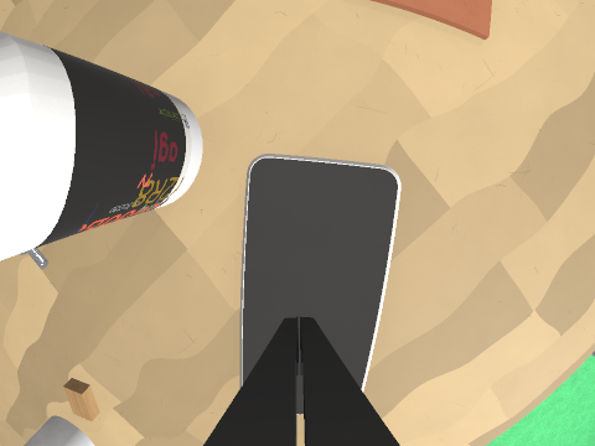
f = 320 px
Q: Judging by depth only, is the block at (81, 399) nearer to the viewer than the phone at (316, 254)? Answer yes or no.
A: No
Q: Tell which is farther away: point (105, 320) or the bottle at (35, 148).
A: Point (105, 320), I'd say.
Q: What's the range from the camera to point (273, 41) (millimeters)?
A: It's 141 mm away.
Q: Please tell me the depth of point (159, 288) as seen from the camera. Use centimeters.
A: Roughly 17 cm.
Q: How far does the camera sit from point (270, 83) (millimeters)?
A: Looks like 145 mm.
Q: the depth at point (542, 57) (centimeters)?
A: Around 13 cm.
